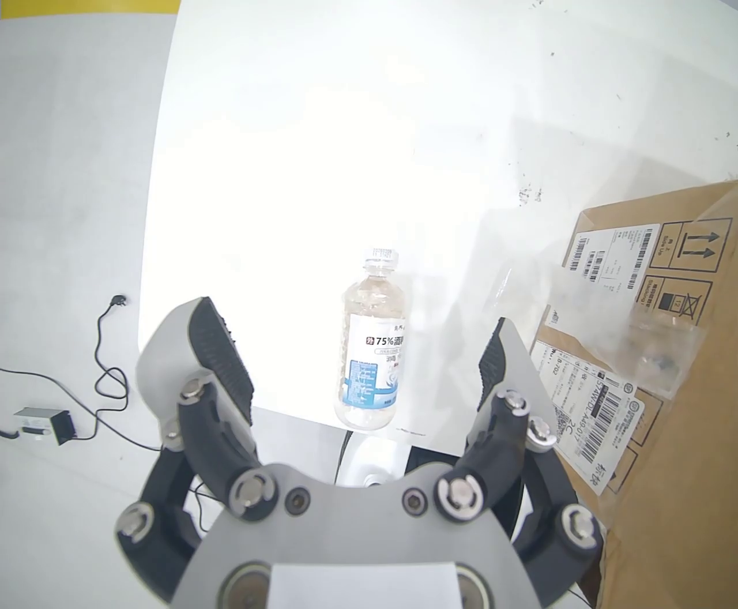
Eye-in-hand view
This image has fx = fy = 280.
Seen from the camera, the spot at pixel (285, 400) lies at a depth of 13.5in.
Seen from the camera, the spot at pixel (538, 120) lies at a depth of 10.5in.
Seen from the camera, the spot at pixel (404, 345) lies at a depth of 12.6in.
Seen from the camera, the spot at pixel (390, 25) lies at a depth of 10.3in.
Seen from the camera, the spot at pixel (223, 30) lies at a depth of 10.8in.
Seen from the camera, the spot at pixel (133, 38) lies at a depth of 33.4in.
